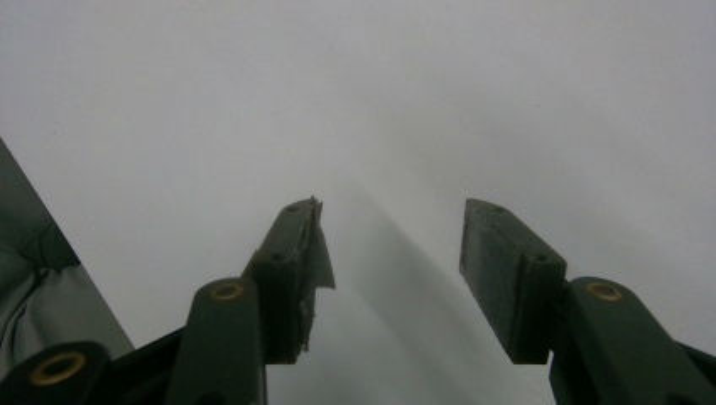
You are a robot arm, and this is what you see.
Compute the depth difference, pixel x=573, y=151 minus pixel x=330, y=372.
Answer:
3.3 centimeters
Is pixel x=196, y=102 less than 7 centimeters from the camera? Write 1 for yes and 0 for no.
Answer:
0
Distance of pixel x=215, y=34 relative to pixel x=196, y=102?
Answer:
3.4 centimeters
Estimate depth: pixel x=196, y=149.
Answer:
14.9 centimeters
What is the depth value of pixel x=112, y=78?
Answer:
15.7 centimeters
